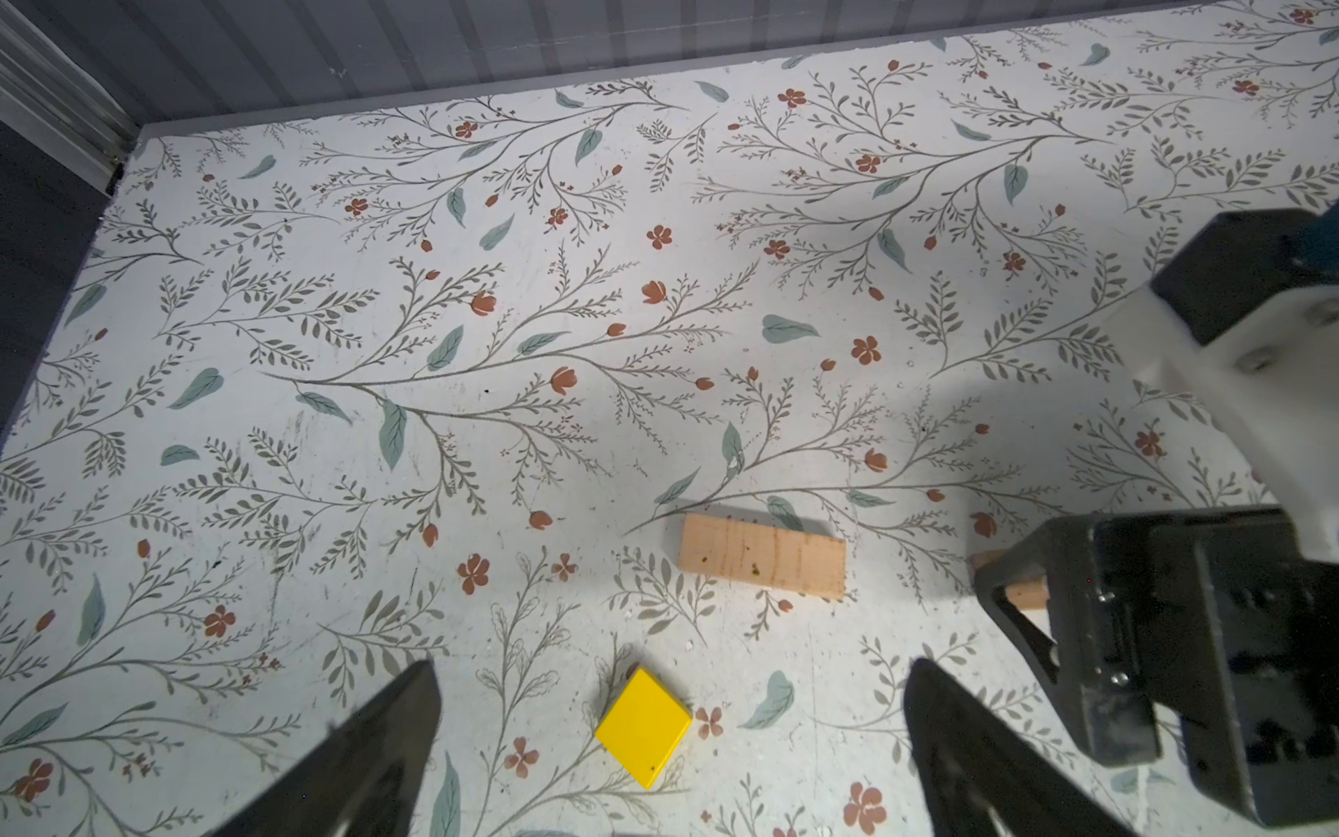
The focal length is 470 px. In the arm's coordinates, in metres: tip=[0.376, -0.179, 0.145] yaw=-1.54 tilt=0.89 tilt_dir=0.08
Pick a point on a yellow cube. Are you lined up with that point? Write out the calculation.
Yellow cube: at (644, 724)
Spot straight below the gripper: (685, 664)
Gap right in the image ≈ -0.017 m
Gap up in the image ≈ -0.019 m
Image right, in the arm's axes = (cos(yaw), sin(yaw)) = (cos(-1.54), sin(-1.54)) = (0.031, -1.000)
Image up, in the arm's axes = (-sin(yaw), cos(yaw)) = (1.000, 0.031)
Move = gap right * image right + gap up * image up = -0.017 * (0.031, -1.000) + (-0.019) * (1.000, 0.031) = (-0.020, 0.016) m
Target = tip + move = (0.376, -0.179) + (-0.020, 0.016) = (0.356, -0.163) m
Distance to move = sqrt((-0.020)^2 + 0.016^2) = 0.026 m
Lined up (within 0.02 m)? 0.026 >= 0.02, so no
